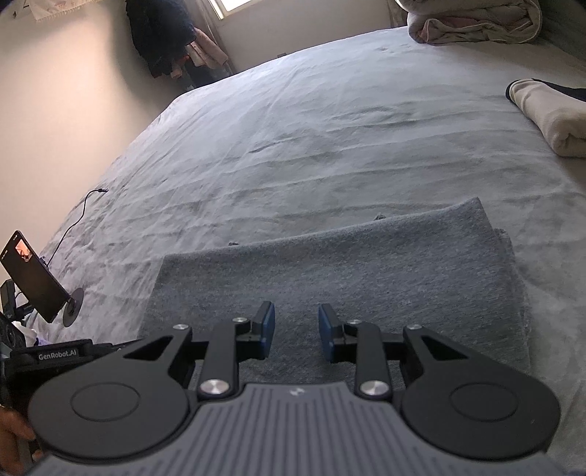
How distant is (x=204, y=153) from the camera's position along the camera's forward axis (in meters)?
0.525

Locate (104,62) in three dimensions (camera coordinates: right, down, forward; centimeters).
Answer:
(-145.4, -137.7, 132.2)

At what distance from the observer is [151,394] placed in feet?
0.159

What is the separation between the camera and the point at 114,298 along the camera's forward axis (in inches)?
12.59

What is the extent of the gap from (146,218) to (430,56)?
2.384 feet

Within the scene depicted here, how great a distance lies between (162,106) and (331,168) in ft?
7.439

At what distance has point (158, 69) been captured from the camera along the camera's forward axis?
1.714 m

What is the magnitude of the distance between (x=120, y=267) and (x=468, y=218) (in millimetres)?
458

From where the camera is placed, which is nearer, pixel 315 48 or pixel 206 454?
pixel 206 454

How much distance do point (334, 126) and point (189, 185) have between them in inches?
10.39

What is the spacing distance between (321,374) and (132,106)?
2.273 meters

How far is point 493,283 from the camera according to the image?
143mm

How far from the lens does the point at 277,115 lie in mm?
515

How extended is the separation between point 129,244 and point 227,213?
21.1 cm

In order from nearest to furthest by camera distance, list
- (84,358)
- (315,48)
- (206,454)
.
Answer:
(206,454) → (84,358) → (315,48)

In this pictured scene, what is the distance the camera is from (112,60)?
1381mm

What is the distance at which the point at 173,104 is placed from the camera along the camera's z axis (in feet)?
4.364

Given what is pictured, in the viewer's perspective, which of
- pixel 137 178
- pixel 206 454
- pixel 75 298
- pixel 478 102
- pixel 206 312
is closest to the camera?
pixel 206 454

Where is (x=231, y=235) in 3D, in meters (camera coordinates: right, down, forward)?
(-0.072, -0.008, 0.301)

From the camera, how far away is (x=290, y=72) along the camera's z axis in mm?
781

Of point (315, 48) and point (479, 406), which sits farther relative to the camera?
point (315, 48)

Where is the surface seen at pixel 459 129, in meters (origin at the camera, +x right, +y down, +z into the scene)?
(0.204, -0.141, 0.270)

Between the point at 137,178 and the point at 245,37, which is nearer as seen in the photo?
the point at 137,178
